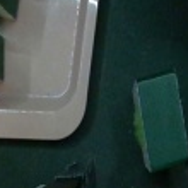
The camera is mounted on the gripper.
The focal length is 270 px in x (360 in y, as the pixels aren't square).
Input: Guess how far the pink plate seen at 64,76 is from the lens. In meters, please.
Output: 0.174
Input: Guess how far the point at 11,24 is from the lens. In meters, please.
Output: 0.180
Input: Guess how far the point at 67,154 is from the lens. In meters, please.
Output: 0.172
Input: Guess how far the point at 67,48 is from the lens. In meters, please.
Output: 0.175
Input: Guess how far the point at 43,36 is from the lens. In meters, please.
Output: 0.177
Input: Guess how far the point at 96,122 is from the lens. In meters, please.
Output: 0.171
